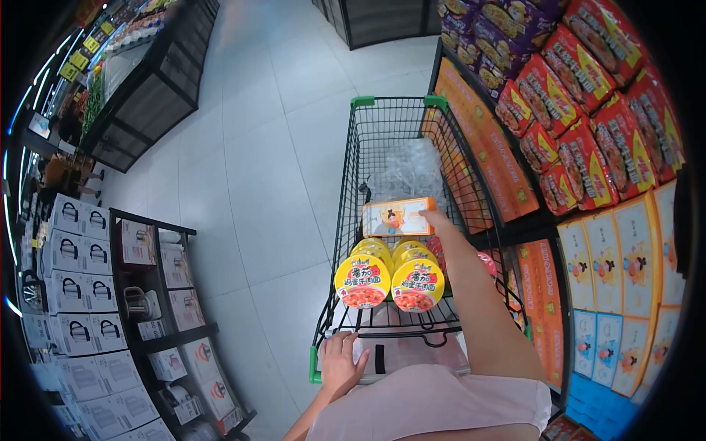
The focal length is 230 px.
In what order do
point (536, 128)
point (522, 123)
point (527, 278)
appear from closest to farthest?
point (536, 128) < point (522, 123) < point (527, 278)

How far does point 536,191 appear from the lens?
0.53m

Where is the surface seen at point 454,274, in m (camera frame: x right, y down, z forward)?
(0.211, 0.106, 0.404)

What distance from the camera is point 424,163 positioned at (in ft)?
3.01

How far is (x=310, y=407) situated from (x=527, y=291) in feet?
2.95

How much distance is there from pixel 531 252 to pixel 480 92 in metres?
0.61

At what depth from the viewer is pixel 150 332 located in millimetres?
815

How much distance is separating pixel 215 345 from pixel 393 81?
2494 millimetres

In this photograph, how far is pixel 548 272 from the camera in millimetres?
548

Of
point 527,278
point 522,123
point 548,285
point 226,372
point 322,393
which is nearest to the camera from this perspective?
point 322,393

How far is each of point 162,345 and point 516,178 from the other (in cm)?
190.7

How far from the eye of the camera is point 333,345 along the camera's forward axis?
15.89 inches

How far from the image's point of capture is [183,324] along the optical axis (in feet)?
3.44

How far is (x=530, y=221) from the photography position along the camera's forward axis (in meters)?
0.61

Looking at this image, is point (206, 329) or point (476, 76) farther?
point (206, 329)

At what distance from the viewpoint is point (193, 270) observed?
150.8cm

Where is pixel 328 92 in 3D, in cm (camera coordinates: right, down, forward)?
(-15.7, -107.3, 167.3)

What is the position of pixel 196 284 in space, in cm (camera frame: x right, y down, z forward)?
(-123.4, 51.5, 149.4)

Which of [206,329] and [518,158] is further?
[206,329]

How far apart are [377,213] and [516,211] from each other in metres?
0.54

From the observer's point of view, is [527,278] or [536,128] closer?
[536,128]

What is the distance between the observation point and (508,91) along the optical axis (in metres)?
0.44

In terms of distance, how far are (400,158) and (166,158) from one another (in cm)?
253.8
